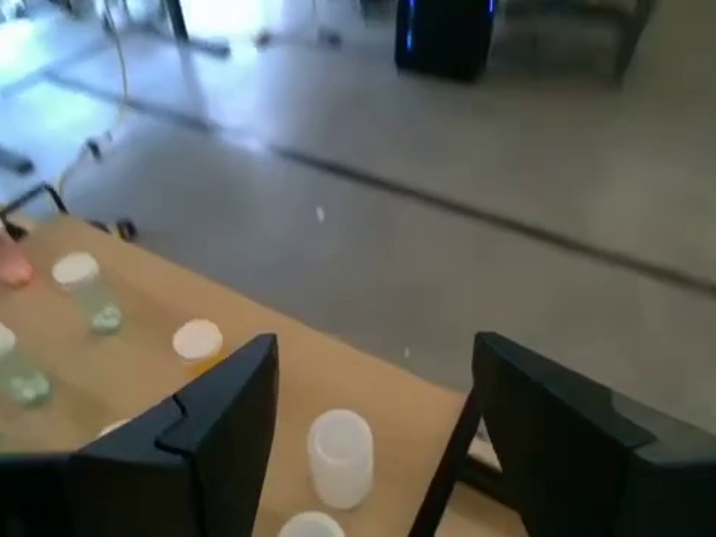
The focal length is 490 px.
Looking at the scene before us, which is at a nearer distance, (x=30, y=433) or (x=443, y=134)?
(x=30, y=433)

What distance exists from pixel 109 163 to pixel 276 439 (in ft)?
7.42

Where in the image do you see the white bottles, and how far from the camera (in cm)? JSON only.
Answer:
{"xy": [339, 454], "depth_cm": 23.5}

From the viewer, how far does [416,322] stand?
1574mm

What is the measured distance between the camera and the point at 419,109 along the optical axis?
2489 millimetres

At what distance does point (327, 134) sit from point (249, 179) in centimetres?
47.9

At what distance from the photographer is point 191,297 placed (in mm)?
374

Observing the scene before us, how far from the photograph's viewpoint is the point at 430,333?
5.072 ft

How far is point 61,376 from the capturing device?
32.6cm

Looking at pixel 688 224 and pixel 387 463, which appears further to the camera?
pixel 688 224

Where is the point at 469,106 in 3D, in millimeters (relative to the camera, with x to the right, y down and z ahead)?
(569, -833, 2508)

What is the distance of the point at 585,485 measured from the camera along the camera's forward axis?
69 mm

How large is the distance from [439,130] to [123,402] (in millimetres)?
2245

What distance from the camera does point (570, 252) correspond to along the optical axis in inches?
70.48

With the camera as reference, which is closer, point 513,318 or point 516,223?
point 513,318

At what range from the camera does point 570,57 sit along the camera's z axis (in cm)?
289.1

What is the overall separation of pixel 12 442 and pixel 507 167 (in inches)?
83.46

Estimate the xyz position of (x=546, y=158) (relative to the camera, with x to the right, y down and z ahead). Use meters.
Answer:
(0.842, -0.491, 2.194)
